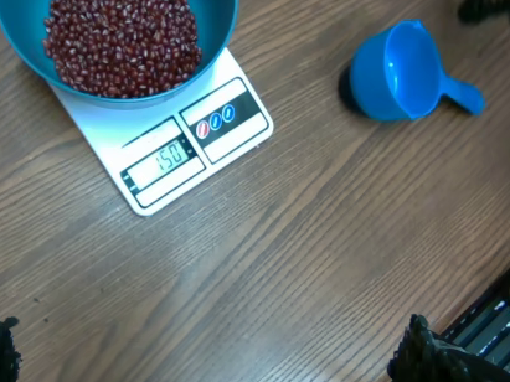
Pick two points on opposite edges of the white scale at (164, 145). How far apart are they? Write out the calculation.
Actual span ≈ 15.2 cm
Edges: (96, 156), (236, 63)
Span in the image = √((236 − 96)² + (156 − 63)²) = 168 px
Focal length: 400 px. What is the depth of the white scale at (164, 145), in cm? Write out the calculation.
Distance = focal length × actual span / span in the image = 400 × 15.2 / 168 = 36.2 cm
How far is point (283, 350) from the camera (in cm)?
37.1
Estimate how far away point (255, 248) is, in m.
0.38
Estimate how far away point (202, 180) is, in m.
0.38
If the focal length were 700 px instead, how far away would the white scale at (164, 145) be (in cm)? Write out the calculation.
Distance = focal length × actual span / span in the image = 700 × 15.2 / 168 = 63.3 cm
